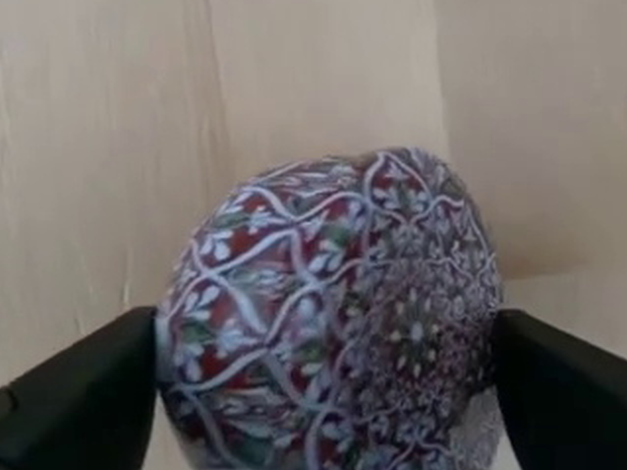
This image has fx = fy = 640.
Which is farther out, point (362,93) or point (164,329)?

Point (362,93).

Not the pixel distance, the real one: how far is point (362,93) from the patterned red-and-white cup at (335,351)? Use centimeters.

Around 6.7 centimetres.

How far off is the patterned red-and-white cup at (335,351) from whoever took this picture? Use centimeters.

Around 8.5 centimetres.

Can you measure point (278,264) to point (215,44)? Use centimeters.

Around 6.6 centimetres.

